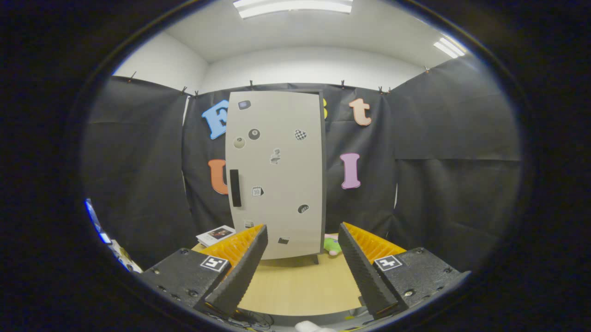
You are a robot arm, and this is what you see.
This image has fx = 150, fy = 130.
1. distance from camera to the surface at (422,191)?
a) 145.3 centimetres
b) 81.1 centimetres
b
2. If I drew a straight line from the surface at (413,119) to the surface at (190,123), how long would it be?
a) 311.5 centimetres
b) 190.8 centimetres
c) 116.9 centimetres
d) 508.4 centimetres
b
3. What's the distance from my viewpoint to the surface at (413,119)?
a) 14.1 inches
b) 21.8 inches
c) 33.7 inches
c
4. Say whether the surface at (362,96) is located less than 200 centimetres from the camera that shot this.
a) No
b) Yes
b
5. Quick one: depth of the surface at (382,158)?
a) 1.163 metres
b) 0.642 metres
a
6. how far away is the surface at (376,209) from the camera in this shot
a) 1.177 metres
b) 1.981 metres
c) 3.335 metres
a
